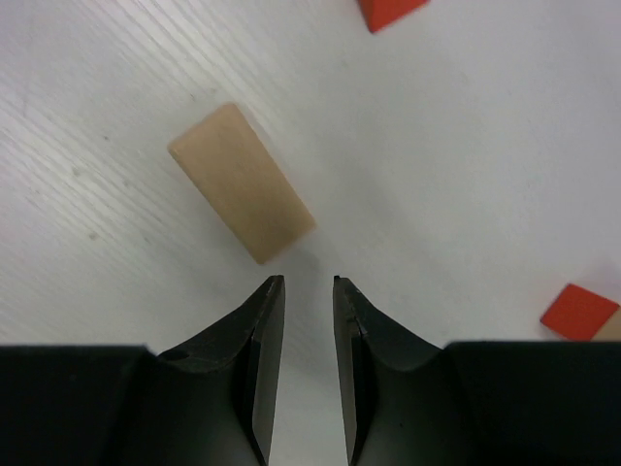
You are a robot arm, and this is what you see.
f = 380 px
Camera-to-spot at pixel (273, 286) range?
Around 5.1 inches.
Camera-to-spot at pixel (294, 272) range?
Around 6.9 inches.
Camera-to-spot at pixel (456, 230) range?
Around 7.6 inches.
